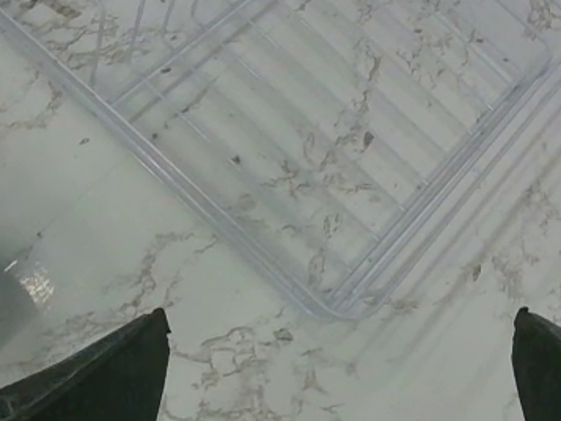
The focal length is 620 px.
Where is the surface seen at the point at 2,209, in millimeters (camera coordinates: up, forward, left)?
(0, 410, 175)

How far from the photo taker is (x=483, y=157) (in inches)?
18.67

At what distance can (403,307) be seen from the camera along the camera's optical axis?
0.42m

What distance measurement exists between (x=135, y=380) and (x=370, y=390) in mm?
298

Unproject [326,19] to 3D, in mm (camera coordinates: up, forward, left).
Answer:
(151, 496, -37)

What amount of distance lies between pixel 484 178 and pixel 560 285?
3.94 inches

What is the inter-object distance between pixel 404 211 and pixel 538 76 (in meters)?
0.18

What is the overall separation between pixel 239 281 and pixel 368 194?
0.12m

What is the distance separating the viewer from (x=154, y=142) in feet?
1.44

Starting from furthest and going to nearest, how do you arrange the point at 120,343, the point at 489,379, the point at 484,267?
the point at 484,267 → the point at 489,379 → the point at 120,343

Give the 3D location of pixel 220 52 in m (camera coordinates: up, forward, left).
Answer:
(0.117, 0.472, 0.043)

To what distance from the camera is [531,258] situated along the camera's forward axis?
45.1cm

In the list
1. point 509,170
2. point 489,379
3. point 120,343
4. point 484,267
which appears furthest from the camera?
point 509,170

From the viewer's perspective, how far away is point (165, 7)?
0.48 meters

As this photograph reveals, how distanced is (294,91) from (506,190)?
181 mm

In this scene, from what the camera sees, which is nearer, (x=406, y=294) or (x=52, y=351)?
(x=52, y=351)

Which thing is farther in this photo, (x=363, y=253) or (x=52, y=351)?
(x=363, y=253)

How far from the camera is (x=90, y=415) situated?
0.11 metres

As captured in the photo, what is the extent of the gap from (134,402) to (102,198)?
30.8 centimetres

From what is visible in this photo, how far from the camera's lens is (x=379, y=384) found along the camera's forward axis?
1.322 feet

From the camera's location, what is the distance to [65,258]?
1.327 feet

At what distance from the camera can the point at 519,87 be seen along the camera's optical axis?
502 millimetres

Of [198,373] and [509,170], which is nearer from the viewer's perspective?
[198,373]
